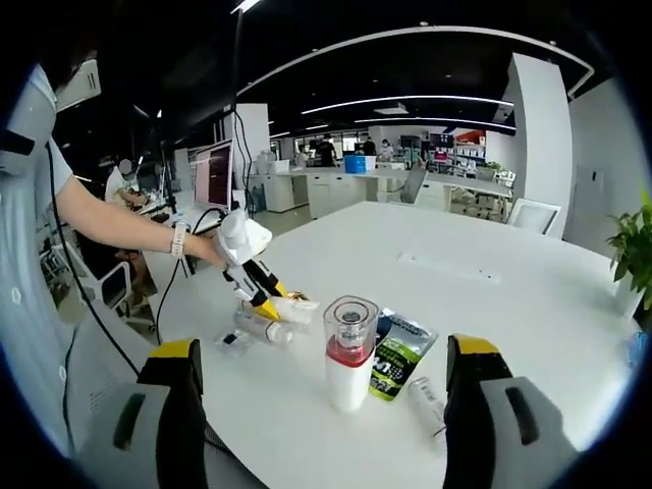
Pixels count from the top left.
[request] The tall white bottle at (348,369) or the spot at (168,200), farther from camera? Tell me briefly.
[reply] It would be the spot at (168,200).
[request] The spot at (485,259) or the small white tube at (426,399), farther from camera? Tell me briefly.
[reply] It would be the spot at (485,259).
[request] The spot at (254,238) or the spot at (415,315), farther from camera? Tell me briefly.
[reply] It would be the spot at (415,315).
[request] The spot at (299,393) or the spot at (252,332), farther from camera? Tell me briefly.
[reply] It would be the spot at (252,332).
